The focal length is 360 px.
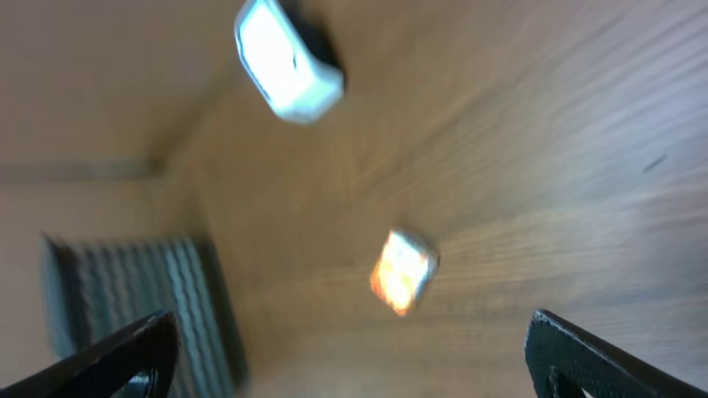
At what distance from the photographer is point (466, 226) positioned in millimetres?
354

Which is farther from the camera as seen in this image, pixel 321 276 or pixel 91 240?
pixel 91 240

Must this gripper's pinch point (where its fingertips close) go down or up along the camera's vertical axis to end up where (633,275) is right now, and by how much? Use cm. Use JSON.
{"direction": "down", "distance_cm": 2.3}

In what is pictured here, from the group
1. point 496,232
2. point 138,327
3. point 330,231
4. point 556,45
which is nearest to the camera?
point 138,327

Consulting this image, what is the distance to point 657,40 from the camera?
0.792ft

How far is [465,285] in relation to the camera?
36.1cm

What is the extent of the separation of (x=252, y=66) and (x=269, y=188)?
0.682 ft

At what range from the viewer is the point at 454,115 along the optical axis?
0.35 m

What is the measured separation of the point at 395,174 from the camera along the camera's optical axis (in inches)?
16.12

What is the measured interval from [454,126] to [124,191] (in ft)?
3.30

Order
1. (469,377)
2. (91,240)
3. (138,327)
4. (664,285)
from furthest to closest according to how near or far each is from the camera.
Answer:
(91,240) > (469,377) > (664,285) > (138,327)

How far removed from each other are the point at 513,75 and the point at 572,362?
288 millimetres

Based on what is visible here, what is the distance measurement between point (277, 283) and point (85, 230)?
0.67m

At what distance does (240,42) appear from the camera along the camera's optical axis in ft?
1.48

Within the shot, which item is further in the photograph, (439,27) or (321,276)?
(321,276)

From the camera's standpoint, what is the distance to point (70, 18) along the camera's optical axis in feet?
1.46

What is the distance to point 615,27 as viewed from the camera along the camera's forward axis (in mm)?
256

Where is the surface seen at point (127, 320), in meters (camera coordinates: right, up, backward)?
(-0.382, -0.210, -0.608)

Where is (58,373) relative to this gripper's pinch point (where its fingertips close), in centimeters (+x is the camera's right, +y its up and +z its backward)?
(-5.0, 0.5, 3.4)

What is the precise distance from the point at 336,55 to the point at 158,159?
2.286 ft

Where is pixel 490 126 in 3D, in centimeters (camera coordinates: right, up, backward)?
(12.7, 6.5, -32.7)

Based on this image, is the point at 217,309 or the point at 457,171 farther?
the point at 217,309

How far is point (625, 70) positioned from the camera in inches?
10.01

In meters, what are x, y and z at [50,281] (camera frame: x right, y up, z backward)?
(-0.467, -0.130, -0.552)

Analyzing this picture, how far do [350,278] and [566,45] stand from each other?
347 mm

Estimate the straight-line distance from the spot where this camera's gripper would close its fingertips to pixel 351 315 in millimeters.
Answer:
411

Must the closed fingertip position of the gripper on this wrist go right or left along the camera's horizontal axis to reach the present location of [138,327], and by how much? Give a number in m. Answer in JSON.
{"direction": "left", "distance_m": 0.047}
